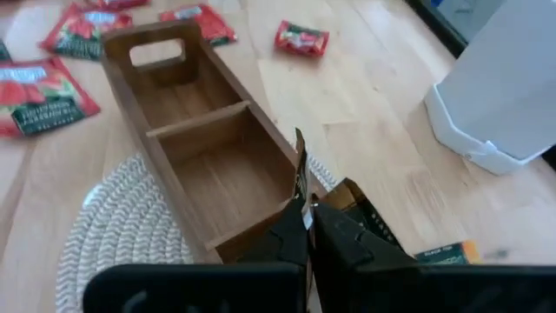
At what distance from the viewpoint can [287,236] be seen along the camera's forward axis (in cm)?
7.1

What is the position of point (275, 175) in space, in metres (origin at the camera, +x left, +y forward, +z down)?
(0.004, 0.203, 0.013)

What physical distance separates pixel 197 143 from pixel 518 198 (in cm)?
30.6

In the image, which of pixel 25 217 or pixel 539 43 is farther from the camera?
pixel 539 43

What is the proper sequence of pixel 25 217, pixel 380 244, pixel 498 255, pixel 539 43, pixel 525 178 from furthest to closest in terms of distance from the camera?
pixel 525 178 → pixel 498 255 → pixel 539 43 → pixel 25 217 → pixel 380 244

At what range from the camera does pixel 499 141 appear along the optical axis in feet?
0.865

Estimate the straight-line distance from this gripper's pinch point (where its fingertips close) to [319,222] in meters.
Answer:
0.026

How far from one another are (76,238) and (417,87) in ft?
1.223

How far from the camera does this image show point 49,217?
17.9 cm

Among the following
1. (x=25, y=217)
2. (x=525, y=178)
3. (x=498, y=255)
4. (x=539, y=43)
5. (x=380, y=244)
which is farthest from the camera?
(x=525, y=178)

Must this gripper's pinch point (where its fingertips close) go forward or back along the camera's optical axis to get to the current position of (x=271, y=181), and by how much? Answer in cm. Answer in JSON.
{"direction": "forward", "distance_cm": 10.0}

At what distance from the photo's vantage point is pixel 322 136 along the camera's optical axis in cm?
27.0

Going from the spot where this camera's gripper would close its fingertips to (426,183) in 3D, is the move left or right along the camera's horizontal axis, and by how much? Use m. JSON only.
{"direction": "right", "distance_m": 0.126}

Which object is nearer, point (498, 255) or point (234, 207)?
point (234, 207)

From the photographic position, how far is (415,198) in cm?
25.0

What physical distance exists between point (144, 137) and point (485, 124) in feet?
0.950

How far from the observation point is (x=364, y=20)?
42.3 centimetres

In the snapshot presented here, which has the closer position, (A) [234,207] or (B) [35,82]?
(A) [234,207]

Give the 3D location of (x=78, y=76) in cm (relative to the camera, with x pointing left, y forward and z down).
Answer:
(18.2, 25.1, -7.2)

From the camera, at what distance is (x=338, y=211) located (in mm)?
90

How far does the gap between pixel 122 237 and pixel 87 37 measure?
0.215 m

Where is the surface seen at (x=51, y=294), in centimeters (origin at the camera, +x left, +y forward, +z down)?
(12.9, 15.7, 7.7)

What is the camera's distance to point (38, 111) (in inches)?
8.46

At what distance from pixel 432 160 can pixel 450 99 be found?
6.6 centimetres

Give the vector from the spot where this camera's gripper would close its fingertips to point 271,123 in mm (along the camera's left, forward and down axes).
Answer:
(17, 80, -41)

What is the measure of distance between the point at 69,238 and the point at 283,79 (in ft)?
0.762

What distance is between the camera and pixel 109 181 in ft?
0.653
